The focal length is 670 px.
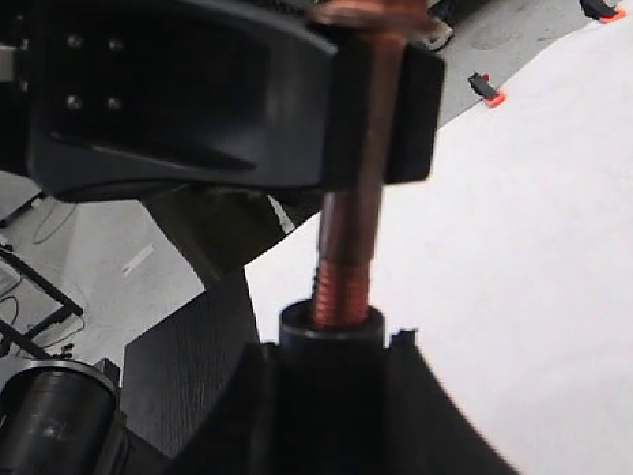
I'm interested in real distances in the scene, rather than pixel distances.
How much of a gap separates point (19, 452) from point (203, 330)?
0.930ft

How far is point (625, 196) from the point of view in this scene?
18.50 inches

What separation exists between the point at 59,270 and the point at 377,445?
3340 millimetres

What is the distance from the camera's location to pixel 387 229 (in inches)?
23.83

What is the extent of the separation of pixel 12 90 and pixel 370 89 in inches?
3.46

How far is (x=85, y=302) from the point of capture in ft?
9.159

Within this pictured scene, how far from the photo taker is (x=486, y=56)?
7.663 ft

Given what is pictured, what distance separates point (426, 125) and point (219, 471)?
59 mm

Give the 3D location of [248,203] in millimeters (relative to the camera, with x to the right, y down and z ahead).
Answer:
(-129, -65, 1267)

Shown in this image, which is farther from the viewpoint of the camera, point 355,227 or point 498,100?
point 498,100

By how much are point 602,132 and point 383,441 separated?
49.3 centimetres

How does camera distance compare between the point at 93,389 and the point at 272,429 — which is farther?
the point at 93,389

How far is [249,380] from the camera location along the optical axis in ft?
0.337

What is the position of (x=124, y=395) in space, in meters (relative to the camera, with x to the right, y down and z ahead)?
(-0.189, 0.155, 0.678)

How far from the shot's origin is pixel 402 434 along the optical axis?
0.291ft

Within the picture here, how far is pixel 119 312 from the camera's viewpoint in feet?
8.377

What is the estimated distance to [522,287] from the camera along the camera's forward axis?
472 millimetres

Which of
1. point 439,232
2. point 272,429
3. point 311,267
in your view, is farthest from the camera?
point 311,267

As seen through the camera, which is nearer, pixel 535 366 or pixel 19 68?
pixel 19 68

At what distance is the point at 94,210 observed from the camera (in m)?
3.507

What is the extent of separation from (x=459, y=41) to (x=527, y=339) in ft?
7.479

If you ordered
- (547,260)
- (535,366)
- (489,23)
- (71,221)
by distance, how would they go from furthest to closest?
(71,221)
(489,23)
(547,260)
(535,366)

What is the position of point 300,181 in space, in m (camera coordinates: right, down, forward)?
(-0.002, -0.008, 0.101)
